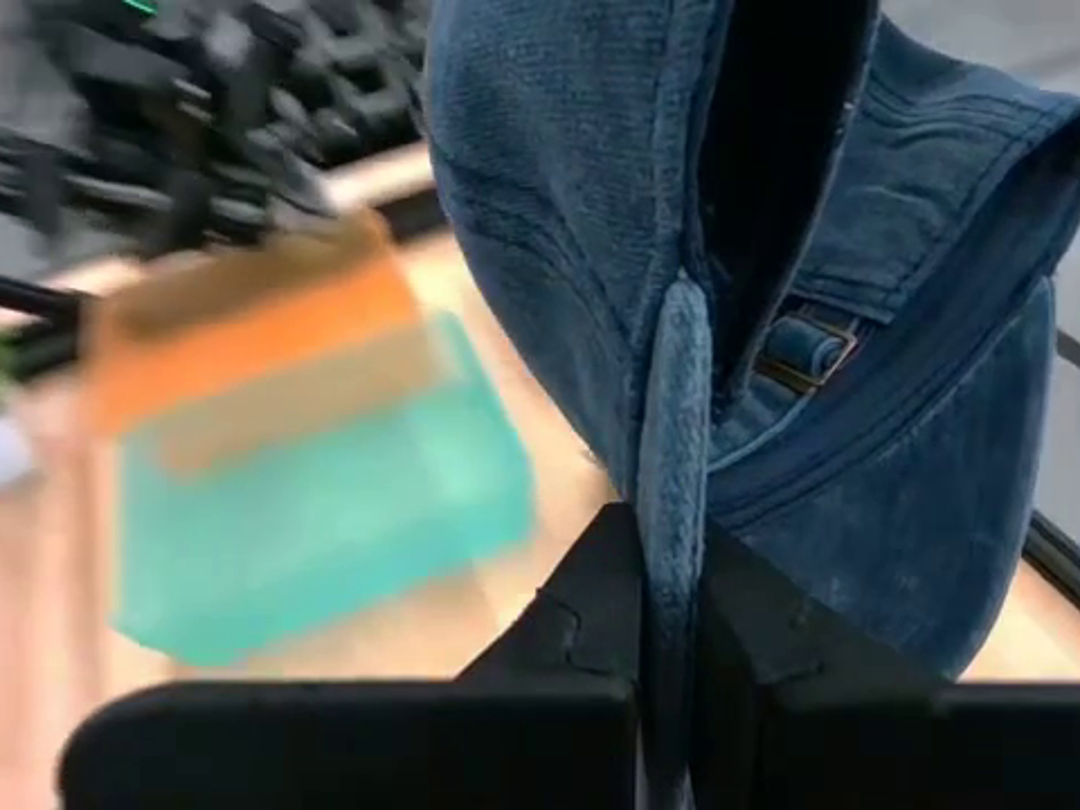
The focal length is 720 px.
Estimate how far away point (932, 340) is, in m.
0.15
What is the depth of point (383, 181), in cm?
85.3
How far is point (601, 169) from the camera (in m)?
0.09
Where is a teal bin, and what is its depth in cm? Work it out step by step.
Position in the image: (304, 532)
Edge pixels: (121, 570), (505, 415)
Apparent size = sqrt((505 - 121)^2 + (570 - 415)^2) = 414 px
True size ≈ 28.5 cm
Distance from the camera = focal length * true size / apparent size = 720 * 28.5 / 414 = 49.6 cm
